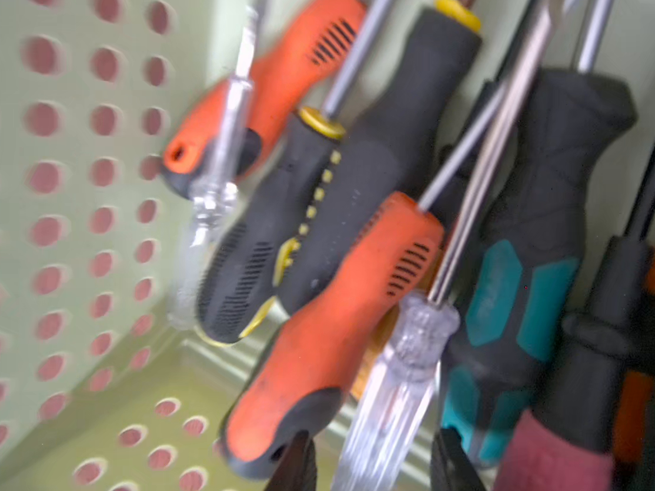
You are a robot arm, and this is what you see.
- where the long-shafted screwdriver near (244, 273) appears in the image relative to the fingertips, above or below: Above.
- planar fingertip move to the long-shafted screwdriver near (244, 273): Left 44 mm / up 20 mm.
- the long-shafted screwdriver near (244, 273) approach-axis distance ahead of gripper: 44 mm.
